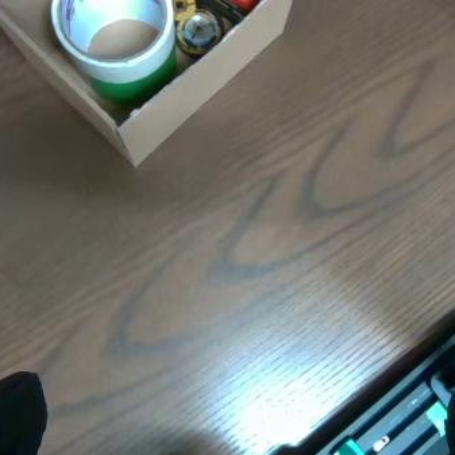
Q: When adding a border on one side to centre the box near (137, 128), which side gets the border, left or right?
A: left
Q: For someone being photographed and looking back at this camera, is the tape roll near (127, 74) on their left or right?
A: right
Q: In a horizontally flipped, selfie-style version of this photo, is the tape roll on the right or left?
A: right
